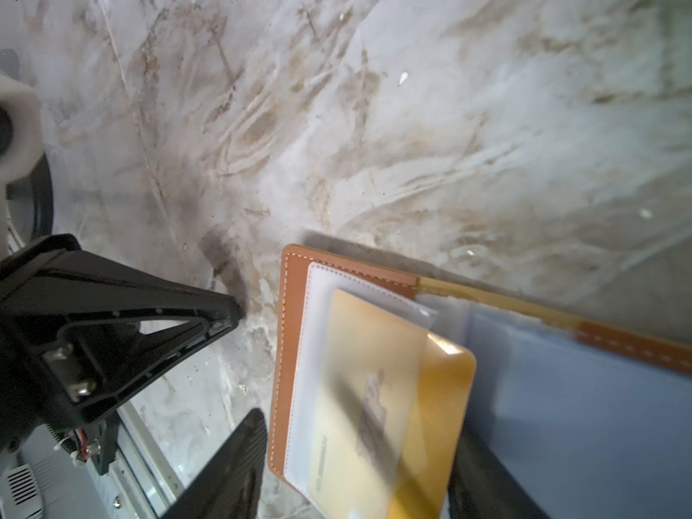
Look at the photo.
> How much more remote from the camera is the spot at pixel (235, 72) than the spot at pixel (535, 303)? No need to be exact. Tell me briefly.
Close to 0.06m.
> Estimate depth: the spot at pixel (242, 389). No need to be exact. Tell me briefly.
Close to 0.16m.
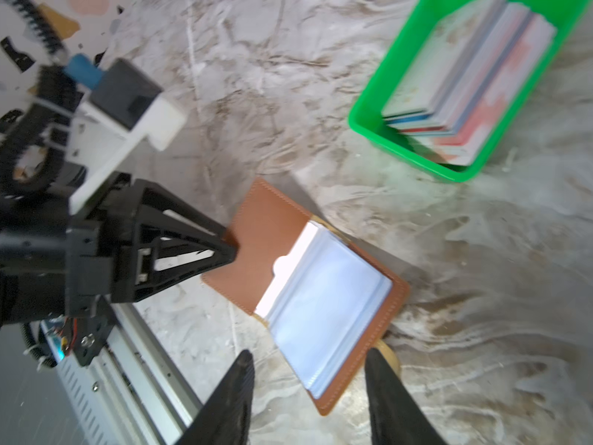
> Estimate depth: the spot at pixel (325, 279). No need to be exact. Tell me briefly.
Close to 0.20m.
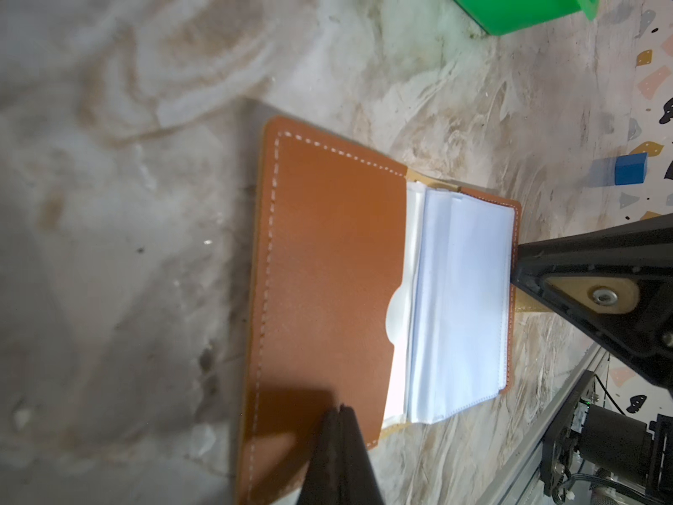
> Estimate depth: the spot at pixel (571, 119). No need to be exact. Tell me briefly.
Close to 0.26m.
